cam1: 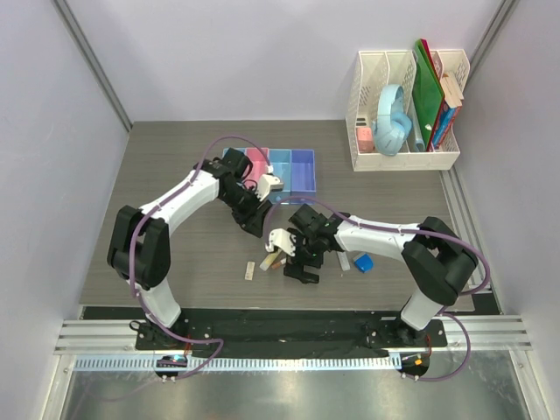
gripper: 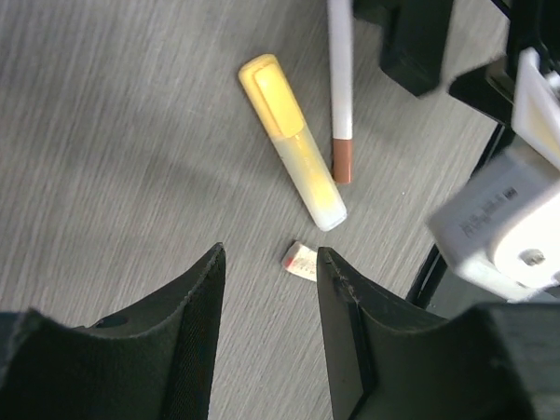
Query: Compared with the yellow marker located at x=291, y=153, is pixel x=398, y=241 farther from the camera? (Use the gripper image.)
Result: Yep.
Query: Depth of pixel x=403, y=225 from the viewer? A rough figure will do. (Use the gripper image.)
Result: 29 centimeters.
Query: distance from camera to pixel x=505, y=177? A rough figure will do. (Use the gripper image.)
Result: 11 centimeters.
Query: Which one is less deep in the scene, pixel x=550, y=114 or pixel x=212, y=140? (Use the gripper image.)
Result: Pixel x=550, y=114.
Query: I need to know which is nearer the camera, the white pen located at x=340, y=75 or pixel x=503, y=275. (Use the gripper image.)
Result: Pixel x=503, y=275.
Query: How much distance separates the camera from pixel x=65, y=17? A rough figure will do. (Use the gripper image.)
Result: 17 centimeters.
